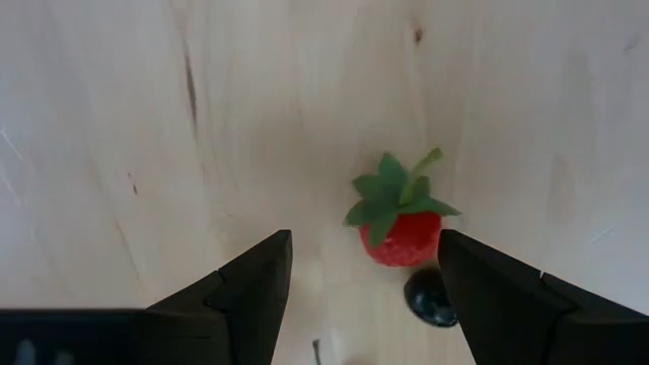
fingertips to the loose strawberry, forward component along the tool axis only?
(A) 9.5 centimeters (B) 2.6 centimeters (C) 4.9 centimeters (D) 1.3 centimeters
D
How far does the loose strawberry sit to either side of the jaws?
Right by 1.8 centimeters
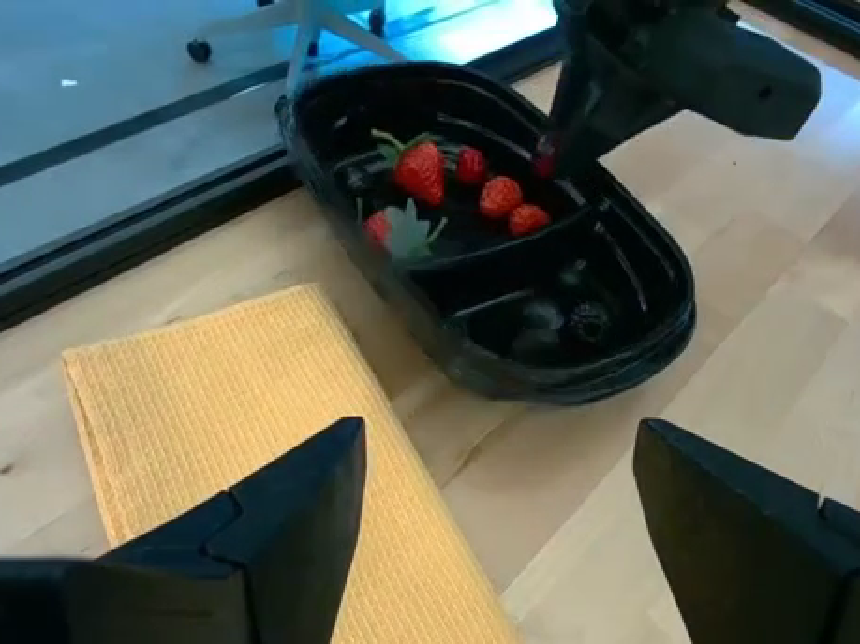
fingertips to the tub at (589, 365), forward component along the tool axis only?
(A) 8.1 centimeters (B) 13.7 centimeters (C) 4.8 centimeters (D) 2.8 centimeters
B
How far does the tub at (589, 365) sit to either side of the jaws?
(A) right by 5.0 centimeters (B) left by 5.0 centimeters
A
